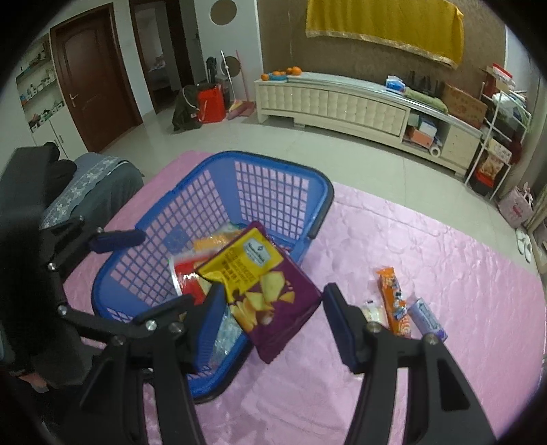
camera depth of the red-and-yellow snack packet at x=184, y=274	22.3 cm
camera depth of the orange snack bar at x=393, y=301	23.5 cm
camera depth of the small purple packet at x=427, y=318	21.2 cm
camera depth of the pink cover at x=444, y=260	27.8 cm
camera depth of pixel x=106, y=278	16.9 cm
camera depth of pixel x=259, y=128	151.1 cm
